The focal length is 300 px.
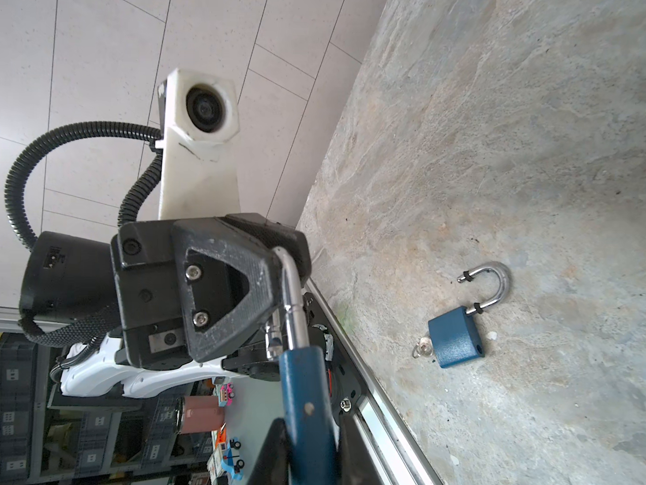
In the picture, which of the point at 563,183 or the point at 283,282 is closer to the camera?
the point at 283,282

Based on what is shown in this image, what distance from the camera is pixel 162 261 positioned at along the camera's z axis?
143mm

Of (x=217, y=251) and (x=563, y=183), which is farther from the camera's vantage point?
(x=563, y=183)

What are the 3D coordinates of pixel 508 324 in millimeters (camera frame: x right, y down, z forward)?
(155, 66, 254)

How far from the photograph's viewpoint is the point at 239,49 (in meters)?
0.517

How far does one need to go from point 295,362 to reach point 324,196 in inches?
18.78

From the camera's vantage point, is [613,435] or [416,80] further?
[416,80]

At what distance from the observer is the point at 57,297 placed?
0.594ft

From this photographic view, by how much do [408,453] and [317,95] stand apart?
0.561 meters

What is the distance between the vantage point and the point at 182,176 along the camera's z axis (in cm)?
16.8

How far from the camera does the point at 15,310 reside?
52.7cm

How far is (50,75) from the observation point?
0.436 meters

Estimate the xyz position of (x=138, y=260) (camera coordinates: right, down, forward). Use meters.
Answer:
(-0.089, 0.008, 0.137)

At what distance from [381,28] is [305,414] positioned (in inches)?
22.48

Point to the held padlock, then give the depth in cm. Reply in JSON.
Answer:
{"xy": [306, 402], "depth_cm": 8.2}

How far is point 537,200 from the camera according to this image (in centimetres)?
26.0

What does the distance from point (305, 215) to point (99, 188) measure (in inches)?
14.59

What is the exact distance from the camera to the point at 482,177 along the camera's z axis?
30.5cm
